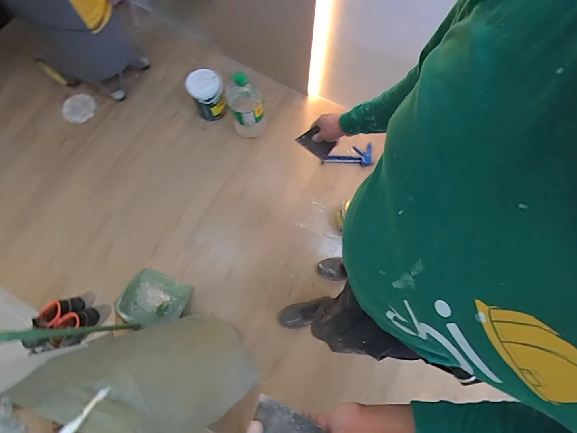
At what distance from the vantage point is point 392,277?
0.300 meters

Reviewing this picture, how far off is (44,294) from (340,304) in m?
1.542

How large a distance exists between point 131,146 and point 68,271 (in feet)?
2.442

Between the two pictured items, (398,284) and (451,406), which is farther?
(451,406)

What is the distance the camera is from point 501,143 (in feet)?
0.621

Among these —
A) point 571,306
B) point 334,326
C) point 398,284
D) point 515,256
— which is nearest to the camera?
point 571,306

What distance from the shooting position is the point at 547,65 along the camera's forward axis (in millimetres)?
172

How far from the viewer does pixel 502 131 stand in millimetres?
190

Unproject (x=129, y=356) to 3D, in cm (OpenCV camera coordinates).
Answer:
(-49.0, 43.1, 91.2)

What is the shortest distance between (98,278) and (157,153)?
735 millimetres

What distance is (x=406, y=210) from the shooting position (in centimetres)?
26.4

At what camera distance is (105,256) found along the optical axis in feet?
4.935

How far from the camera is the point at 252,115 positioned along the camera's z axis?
150.1cm

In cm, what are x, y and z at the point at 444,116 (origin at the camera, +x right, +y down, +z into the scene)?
(12.3, -7.9, 23.3)

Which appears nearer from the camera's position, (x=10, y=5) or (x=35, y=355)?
(x=35, y=355)

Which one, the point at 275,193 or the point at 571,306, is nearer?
the point at 571,306

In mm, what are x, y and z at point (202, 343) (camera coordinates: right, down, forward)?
(-315, 465, 1080)

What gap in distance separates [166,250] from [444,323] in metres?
1.533

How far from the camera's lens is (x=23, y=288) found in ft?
4.625

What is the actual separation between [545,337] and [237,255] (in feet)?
4.847

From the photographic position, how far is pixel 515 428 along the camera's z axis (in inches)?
11.88

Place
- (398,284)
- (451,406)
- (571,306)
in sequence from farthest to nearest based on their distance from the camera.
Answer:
1. (451,406)
2. (398,284)
3. (571,306)

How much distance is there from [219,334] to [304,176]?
3.089 ft
